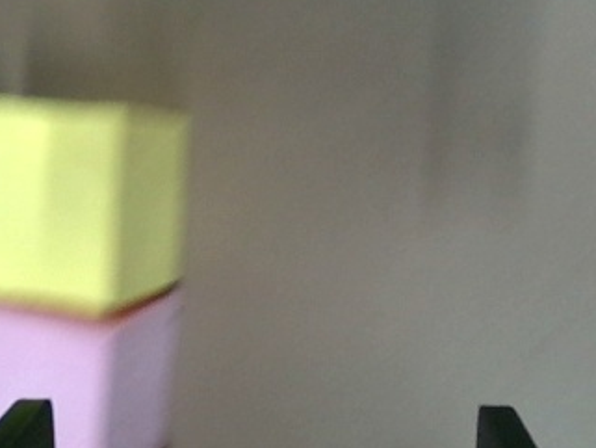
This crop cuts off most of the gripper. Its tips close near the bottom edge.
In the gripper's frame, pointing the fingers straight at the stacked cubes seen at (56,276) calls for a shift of 7 cm to the left and 2 cm up.
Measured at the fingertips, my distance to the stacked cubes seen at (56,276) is 10 cm.
